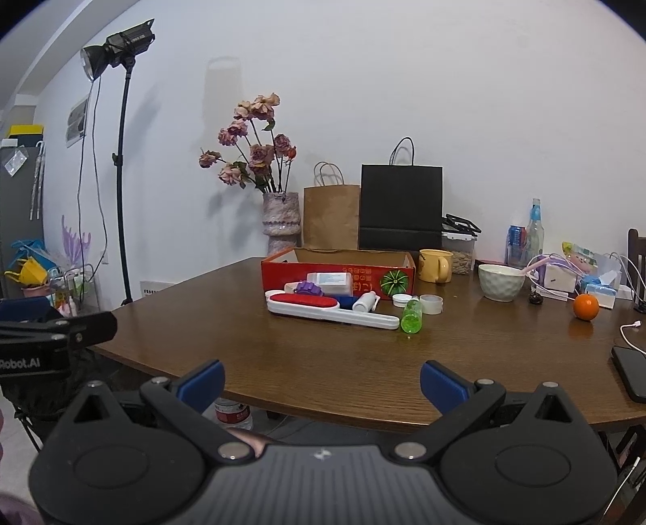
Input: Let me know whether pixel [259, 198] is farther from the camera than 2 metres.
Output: No.
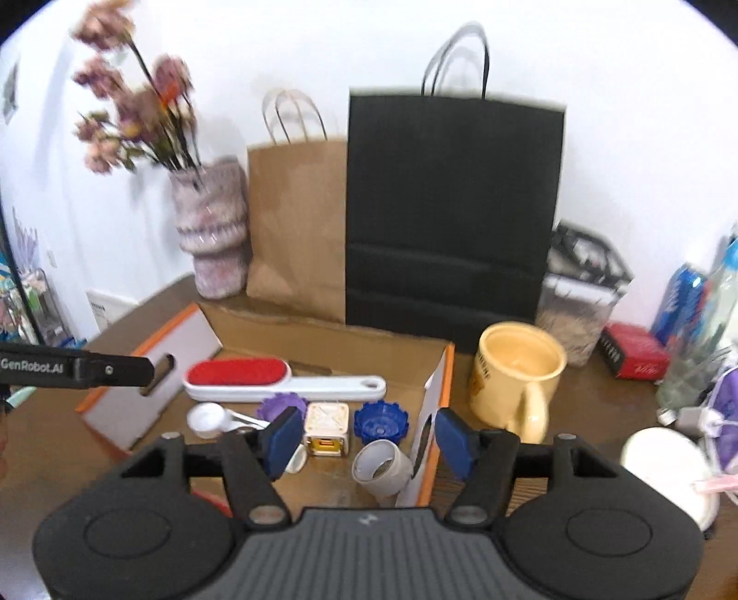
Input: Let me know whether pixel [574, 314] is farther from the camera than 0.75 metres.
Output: No.
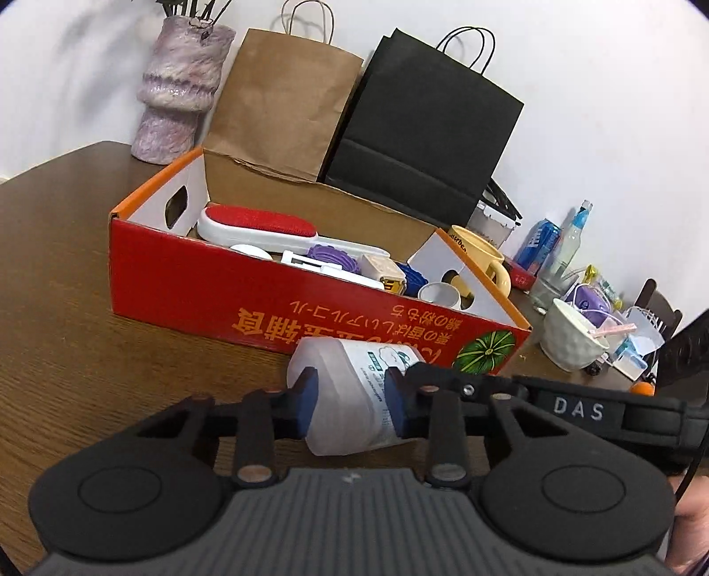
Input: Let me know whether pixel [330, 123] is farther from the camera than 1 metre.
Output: No.
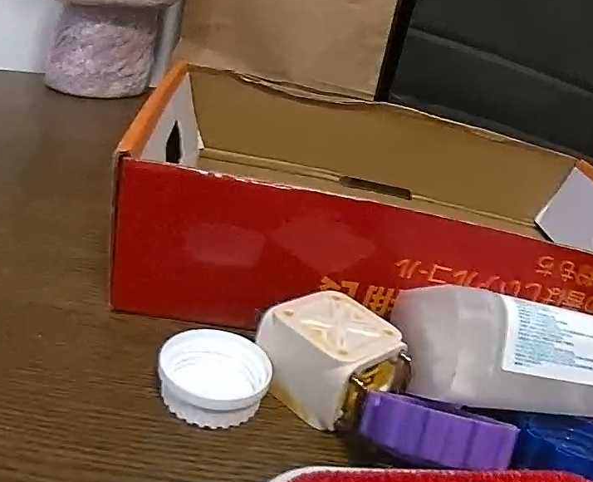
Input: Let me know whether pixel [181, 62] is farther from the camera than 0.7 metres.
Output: No.
